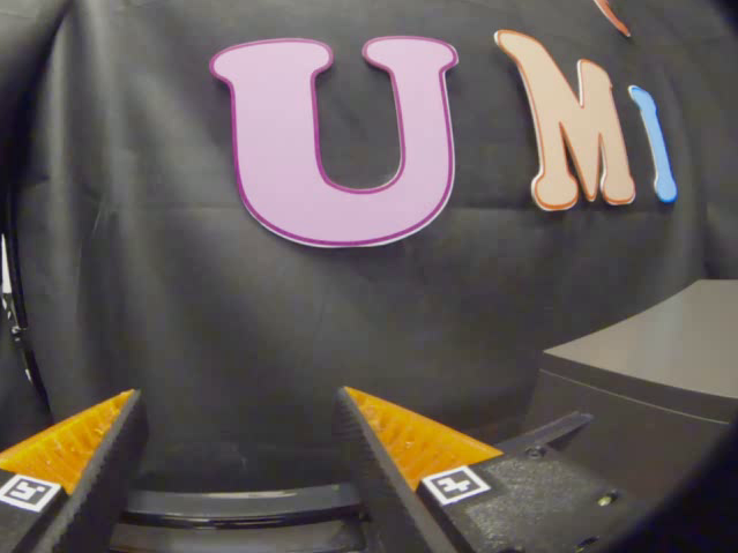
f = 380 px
What's the depth to the black cloth wall near (194, 300)? (in mm)
=> The black cloth wall near (194, 300) sits about 393 mm away.
Is it more than 150 mm from the camera to the point at (141, 306)?
=> yes
How far is the drape near (7, 286) away from the black cloth wall near (194, 300)? (in mm)
=> ~219 mm
Pick the nearer of the point at (437, 408) and the drape near (7, 286).
=> That would be the drape near (7, 286).
